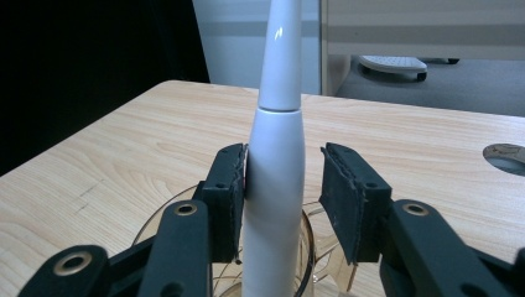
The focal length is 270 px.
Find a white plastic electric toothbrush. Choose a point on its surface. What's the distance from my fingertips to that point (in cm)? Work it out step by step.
Where the fingertips would meet: at (283, 164), depth ≈ 11.2 cm
White plastic electric toothbrush: at (276, 154), depth ≈ 9.0 cm
Ahead = object depth − fingertip depth = 9.0 − 11.2 = -2.2 cm
Right of the fingertips ≈ -0.4 cm
Down from the fingertips ≈ -0.5 cm
Distance = √(ahead² + right² + down²) = √((-2.2)² + (-0.4)² + (-0.5)²) = 2.3 cm
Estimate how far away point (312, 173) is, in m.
0.279
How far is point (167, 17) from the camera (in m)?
1.208
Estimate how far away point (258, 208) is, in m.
0.096
